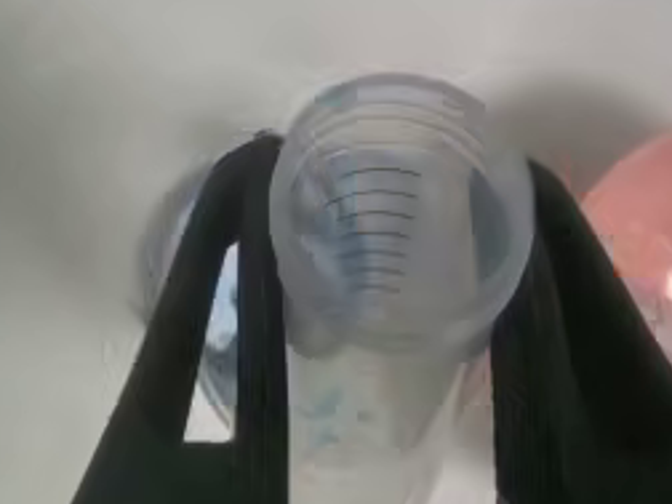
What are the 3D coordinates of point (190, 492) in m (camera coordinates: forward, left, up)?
(0.077, 0.013, -0.021)

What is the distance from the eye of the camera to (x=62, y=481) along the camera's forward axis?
11.24 inches

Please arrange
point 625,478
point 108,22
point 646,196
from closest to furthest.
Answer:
1. point 625,478
2. point 108,22
3. point 646,196

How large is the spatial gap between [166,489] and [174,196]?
223mm

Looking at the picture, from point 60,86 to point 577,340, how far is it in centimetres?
22.9

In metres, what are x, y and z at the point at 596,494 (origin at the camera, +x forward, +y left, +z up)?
(0.077, -0.023, -0.021)

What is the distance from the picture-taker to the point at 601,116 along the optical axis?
341 millimetres

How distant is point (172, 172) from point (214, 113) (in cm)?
2.5

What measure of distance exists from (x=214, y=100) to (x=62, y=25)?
55 mm

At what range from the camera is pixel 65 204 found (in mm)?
282

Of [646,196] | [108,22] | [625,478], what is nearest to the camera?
[625,478]

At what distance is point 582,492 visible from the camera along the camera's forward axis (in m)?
0.08

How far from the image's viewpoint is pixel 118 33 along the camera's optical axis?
284 mm

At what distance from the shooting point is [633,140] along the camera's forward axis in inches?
13.65

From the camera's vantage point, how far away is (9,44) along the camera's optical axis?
27.4 centimetres

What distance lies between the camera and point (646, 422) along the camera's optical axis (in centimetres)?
8.3

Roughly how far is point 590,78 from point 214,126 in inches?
5.90

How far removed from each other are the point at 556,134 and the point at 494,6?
2.14 inches

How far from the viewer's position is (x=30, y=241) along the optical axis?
0.28 m

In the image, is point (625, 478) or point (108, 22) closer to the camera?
point (625, 478)

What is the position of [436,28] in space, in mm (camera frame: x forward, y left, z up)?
(319, -37, 83)
